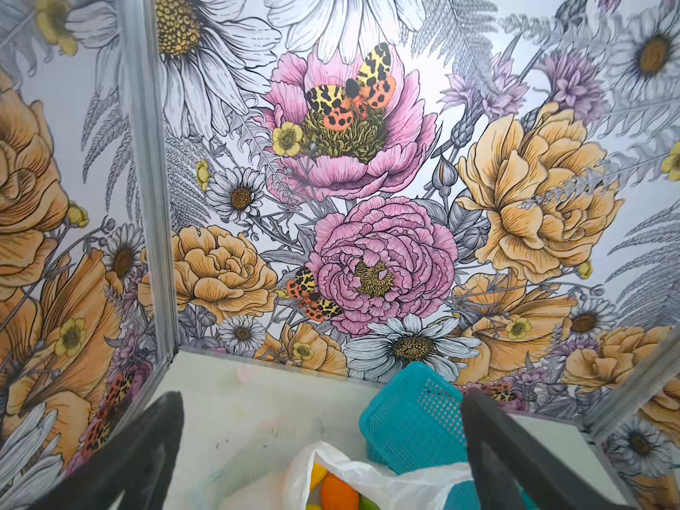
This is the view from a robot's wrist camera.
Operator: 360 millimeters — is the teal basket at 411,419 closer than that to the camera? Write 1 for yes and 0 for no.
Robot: 0
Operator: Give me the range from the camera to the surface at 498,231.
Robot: ~613 millimeters.
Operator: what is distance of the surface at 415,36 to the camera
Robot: ~459 millimeters.
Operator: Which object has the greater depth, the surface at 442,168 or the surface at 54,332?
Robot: The surface at 442,168.
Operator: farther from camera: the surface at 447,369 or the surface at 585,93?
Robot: The surface at 447,369.
